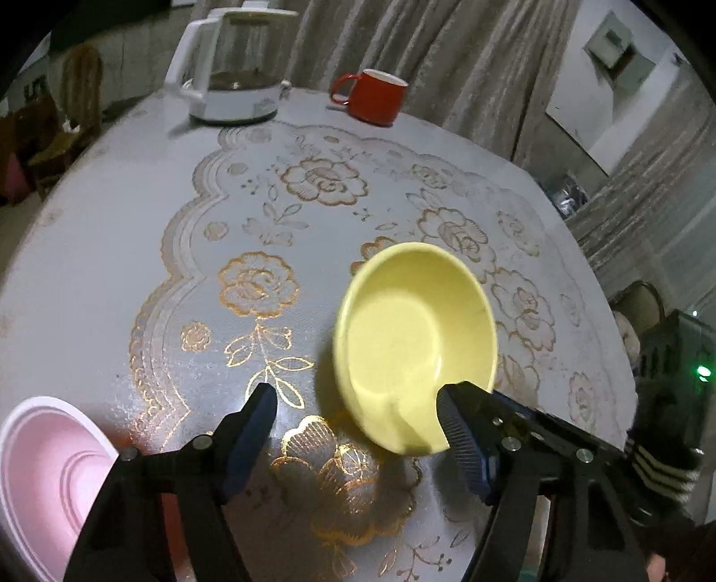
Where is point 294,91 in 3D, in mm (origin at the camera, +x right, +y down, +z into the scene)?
(-114, -411, 378)

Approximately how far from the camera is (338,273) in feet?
0.68

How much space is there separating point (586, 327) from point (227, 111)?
23.22 inches

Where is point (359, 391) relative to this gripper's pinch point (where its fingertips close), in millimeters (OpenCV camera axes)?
(2, 10, 22)

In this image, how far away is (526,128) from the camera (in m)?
1.11

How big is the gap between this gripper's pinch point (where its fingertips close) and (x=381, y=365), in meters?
0.04

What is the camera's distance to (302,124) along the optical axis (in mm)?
312

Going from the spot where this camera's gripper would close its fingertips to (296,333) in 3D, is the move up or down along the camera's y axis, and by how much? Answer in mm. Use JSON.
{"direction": "up", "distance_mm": 21}

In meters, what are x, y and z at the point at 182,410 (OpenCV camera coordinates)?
(-0.098, 0.055, 0.127)

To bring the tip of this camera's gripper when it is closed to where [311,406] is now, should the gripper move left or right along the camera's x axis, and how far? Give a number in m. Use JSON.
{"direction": "left", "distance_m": 0.026}

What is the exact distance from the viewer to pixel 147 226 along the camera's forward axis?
17.0cm

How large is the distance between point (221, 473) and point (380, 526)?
0.12 metres

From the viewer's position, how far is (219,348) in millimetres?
152

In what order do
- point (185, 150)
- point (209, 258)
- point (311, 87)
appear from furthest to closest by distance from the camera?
point (311, 87) → point (185, 150) → point (209, 258)

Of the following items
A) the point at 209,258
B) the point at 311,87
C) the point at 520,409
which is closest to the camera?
the point at 520,409

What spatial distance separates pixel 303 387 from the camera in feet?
0.52

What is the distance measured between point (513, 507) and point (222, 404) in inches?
5.74

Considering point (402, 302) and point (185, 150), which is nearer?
point (402, 302)

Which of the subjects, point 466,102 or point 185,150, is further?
point 466,102

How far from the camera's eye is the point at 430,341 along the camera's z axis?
6.90 inches

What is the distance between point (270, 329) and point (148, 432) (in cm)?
10.3

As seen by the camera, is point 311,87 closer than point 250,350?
No

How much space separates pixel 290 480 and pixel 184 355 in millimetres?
96

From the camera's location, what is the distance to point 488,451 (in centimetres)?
6.6

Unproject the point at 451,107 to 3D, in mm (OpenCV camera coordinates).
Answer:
(562, -1196, 1205)

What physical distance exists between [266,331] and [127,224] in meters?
0.16

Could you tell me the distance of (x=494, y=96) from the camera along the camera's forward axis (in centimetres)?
103.5
